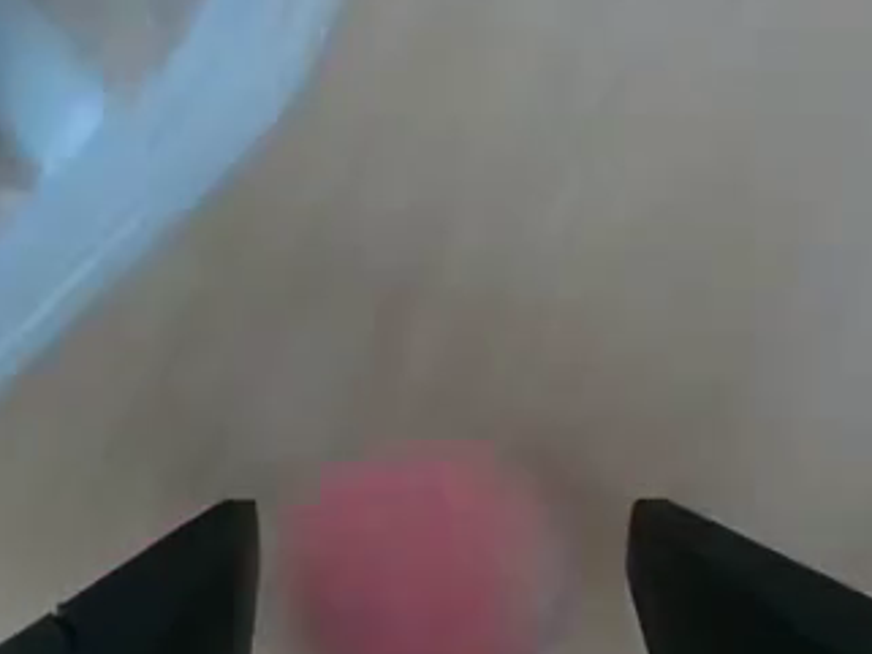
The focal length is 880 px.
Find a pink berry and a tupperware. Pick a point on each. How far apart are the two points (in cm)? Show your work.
Pink berry: at (419, 584), depth ≈ 12.2 cm
Tupperware: at (82, 264), depth ≈ 11.9 cm
Gap in the image plane ≈ 6.3 cm
Depth gap = 12.2 - 11.9 = 0.3 cm
Total distance = sqrt(gap in the image plane^2 + depth gap^2) = sqrt(6.3^2 + 0.3^2) = 6.3 cm
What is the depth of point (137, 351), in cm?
12.0
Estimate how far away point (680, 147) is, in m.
0.118
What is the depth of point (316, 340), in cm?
12.0
